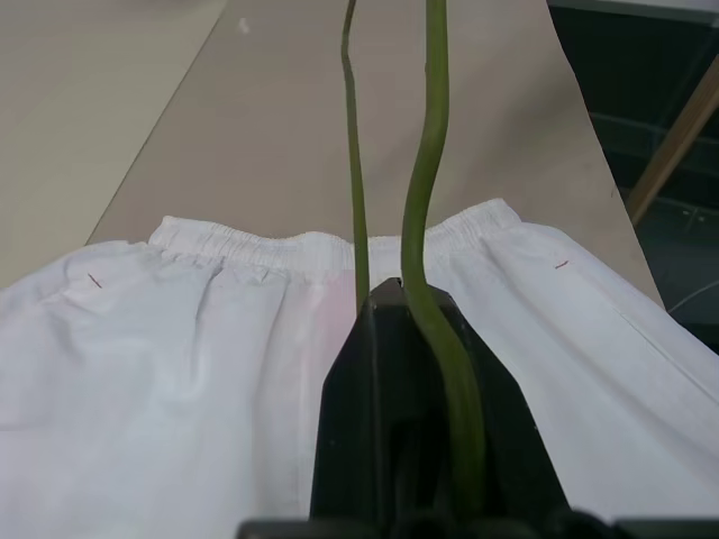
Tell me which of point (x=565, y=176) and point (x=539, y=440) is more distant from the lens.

point (x=565, y=176)

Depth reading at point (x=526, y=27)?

about 480 millimeters

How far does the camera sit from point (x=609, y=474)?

about 197 millimeters

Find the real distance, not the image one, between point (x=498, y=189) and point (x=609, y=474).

about 202 millimeters

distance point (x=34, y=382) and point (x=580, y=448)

about 282 millimeters

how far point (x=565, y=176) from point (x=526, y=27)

about 250 millimeters

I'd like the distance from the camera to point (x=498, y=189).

about 327 millimeters

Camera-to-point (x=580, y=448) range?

about 204 millimeters

